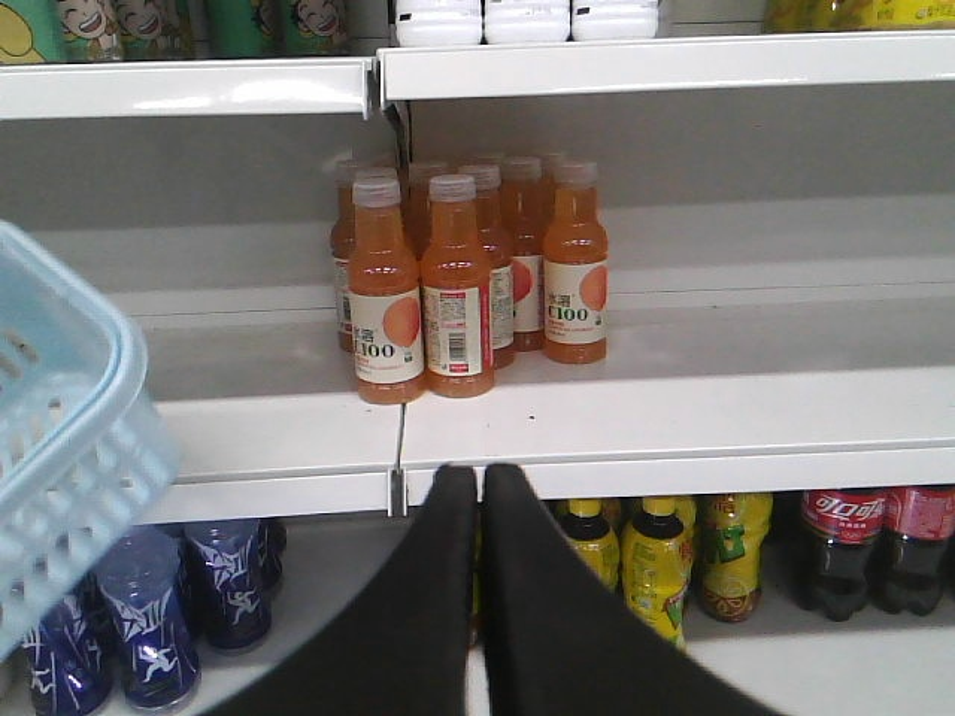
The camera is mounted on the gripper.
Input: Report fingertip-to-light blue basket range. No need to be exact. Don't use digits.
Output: twenty-eight centimetres
